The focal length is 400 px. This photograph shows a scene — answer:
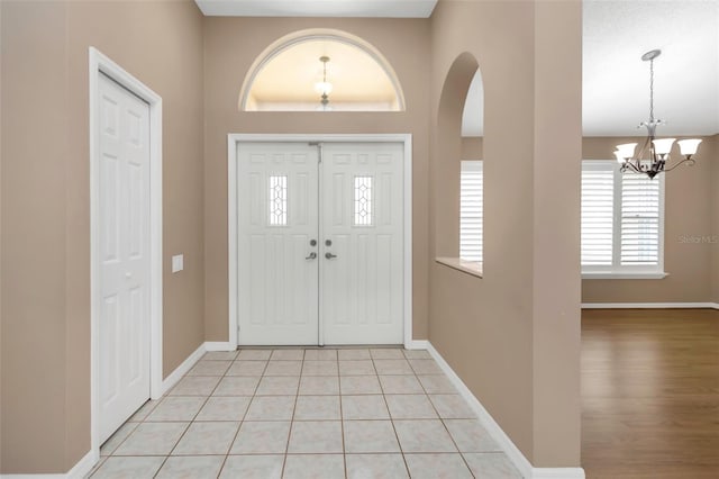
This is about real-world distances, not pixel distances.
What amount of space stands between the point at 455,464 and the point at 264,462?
0.99m

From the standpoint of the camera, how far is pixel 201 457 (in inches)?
83.9

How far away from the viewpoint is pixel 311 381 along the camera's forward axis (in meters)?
3.17

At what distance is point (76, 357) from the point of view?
191 cm

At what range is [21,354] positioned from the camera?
1816mm

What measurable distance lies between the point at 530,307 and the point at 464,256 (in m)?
4.61

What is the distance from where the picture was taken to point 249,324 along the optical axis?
13.1 ft

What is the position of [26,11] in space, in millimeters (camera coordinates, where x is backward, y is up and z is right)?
(-1799, 1028, -1505)

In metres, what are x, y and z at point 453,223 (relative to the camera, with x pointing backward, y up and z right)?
(-3.65, 0.15, 0.86)

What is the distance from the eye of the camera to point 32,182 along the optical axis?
1.82 m

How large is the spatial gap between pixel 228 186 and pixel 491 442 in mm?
3076

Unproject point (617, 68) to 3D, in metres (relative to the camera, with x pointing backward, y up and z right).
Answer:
(-3.96, 1.70, 2.56)

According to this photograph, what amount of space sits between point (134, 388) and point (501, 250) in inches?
97.6

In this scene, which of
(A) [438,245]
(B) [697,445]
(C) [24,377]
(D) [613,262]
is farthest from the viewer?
(D) [613,262]

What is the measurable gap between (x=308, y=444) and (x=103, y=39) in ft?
8.19

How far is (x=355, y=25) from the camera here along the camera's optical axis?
386cm

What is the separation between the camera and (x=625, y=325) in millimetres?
5160

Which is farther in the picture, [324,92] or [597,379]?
[324,92]

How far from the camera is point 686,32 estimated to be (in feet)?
10.9

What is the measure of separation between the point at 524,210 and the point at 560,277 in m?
0.36

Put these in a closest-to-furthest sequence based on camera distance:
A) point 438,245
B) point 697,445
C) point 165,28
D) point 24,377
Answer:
point 24,377 → point 697,445 → point 165,28 → point 438,245

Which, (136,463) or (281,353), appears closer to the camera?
(136,463)

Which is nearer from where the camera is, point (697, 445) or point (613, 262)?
point (697, 445)
